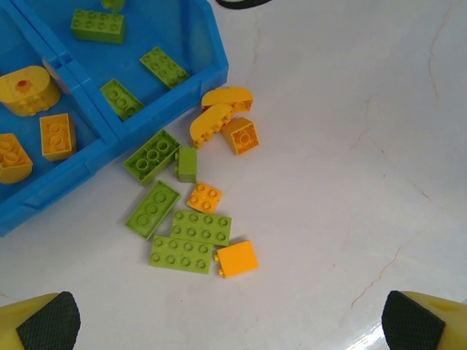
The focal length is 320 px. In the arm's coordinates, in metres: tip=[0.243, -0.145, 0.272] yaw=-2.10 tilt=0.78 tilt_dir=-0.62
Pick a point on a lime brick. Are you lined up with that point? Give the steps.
Lime brick: at (171, 253)
Going straight down, the gripper lands at: (209, 301)
Offset right in the picture ≈ -0.041 m
Offset up in the picture ≈ 0.049 m
Picture right, in the arm's axes = (cos(yaw), sin(yaw)) = (cos(-2.10), sin(-2.10)) = (-0.505, -0.863)
Picture up, in the arm's axes = (-sin(yaw), cos(yaw)) = (0.863, -0.505)
Move = offset right × picture right + offset up × picture up = -0.041 × (-0.505, -0.863) + 0.049 × (0.863, -0.505) = (0.063, 0.011) m
Target = tip + move = (0.243, -0.145) + (0.063, 0.011) = (0.306, -0.134) m
Distance to move = √(0.063² + 0.011²) = 0.064 m
Lined up (within 0.02 m)? 0.064 ≥ 0.02, so no
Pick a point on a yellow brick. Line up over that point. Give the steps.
Yellow brick: at (57, 128)
Going straight down, the gripper lands at: (209, 301)
Offset right in the picture ≈ -0.180 m
Offset up in the picture ≈ 0.193 m
Picture right, in the arm's axes = (cos(yaw), sin(yaw)) = (cos(-2.10), sin(-2.10)) = (-0.505, -0.863)
Picture up, in the arm's axes = (-sin(yaw), cos(yaw)) = (0.863, -0.505)
Move = offset right × picture right + offset up × picture up = -0.180 × (-0.505, -0.863) + 0.193 × (0.863, -0.505) = (0.257, 0.058) m
Target = tip + move = (0.243, -0.145) + (0.257, 0.058) = (0.500, -0.087) m
Distance to move = √(0.257² + 0.058²) = 0.263 m
Lined up already (within 0.02 m)? 0.263 ≥ 0.02, so no
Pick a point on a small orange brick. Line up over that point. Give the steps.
Small orange brick: at (205, 197)
Going straight down, the gripper lands at: (209, 301)
Offset right in the picture ≈ -0.007 m
Offset up in the picture ≈ 0.113 m
Picture right, in the arm's axes = (cos(yaw), sin(yaw)) = (cos(-2.10), sin(-2.10)) = (-0.505, -0.863)
Picture up, in the arm's axes = (-sin(yaw), cos(yaw)) = (0.863, -0.505)
Move = offset right × picture right + offset up × picture up = -0.007 × (-0.505, -0.863) + 0.113 × (0.863, -0.505) = (0.101, -0.051) m
Target = tip + move = (0.243, -0.145) + (0.101, -0.051) = (0.344, -0.196) m
Distance to move = √(0.101² + (-0.051)²) = 0.113 m
Lined up already (within 0.02 m)? 0.113 ≥ 0.02, so no
